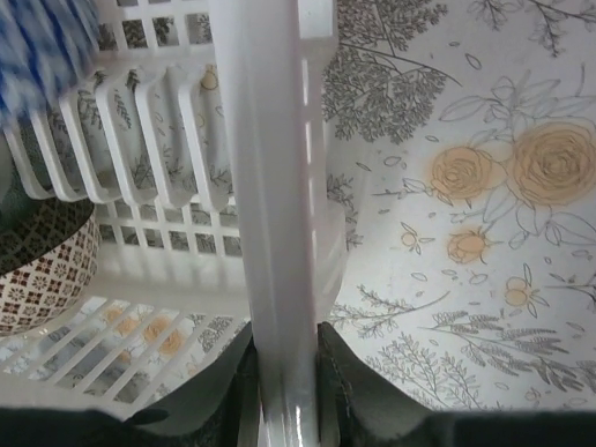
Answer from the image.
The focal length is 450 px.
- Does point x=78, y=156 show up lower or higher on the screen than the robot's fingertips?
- higher
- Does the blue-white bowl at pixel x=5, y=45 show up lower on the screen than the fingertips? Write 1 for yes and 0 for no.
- 0
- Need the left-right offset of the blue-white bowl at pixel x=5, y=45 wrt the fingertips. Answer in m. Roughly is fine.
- 0.10 metres to the left
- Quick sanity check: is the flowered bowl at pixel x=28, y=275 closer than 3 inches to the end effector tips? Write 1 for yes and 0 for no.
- 0
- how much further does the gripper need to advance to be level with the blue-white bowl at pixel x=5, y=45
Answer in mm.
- ~82 millimetres
